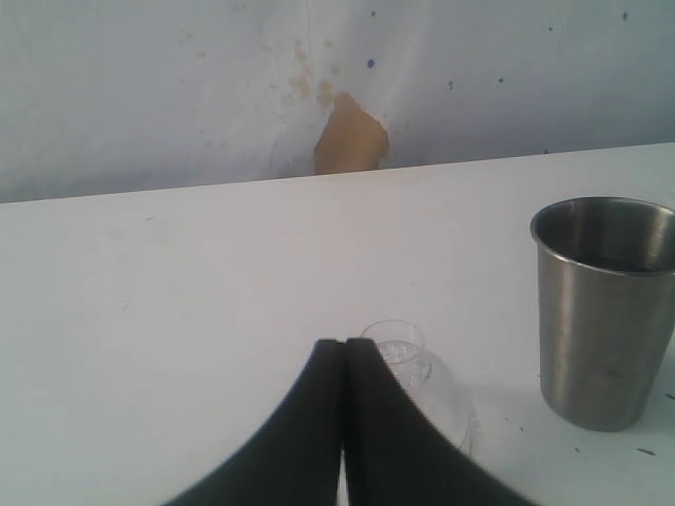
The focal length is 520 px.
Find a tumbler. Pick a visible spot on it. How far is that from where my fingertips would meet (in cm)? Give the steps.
Where the fingertips would meet: at (342, 367), depth ≈ 12.0 cm
Tumbler: at (606, 317), depth ≈ 27.5 cm
Ahead = object depth - fingertip depth = 27.5 - 12.0 = 15.5 cm
Right of the fingertips ≈ 14.1 cm
Down from the fingertips ≈ 1.4 cm
Distance = sqrt(ahead^2 + right^2 + down^2) = sqrt(15.5^2 + 14.1^2 + 1.4^2) = 21.0 cm
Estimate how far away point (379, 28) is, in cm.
65.9
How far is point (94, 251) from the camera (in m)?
0.60
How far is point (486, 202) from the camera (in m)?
0.61
